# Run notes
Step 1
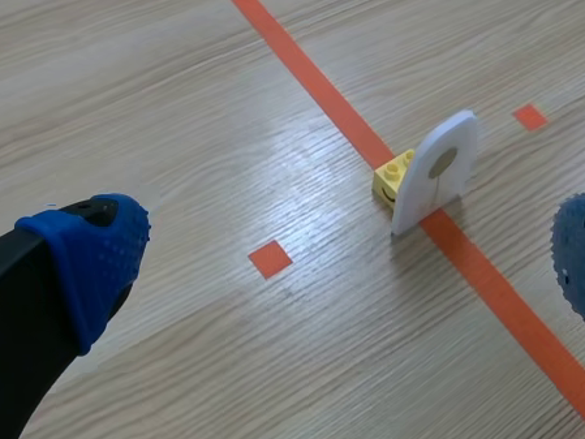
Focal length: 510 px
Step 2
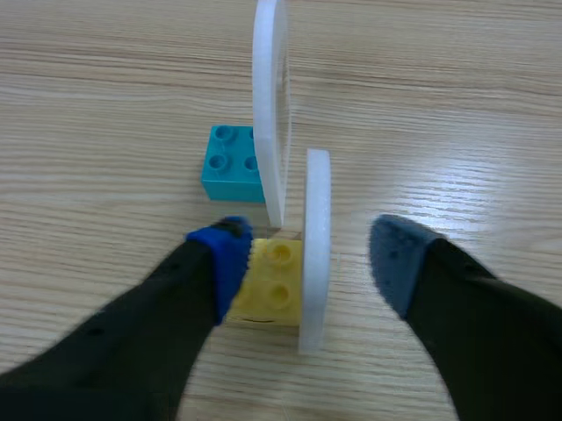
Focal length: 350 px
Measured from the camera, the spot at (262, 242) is 0.136 meters away.
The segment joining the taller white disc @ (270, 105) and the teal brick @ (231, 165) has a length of 0.060 meters.
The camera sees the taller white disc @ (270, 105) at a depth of 0.101 meters.
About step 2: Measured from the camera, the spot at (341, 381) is 0.140 meters away.
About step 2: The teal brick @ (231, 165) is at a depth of 0.156 meters.
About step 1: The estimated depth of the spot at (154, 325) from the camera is 0.293 meters.
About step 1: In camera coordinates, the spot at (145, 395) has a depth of 0.275 meters.
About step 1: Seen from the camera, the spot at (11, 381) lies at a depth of 0.078 meters.
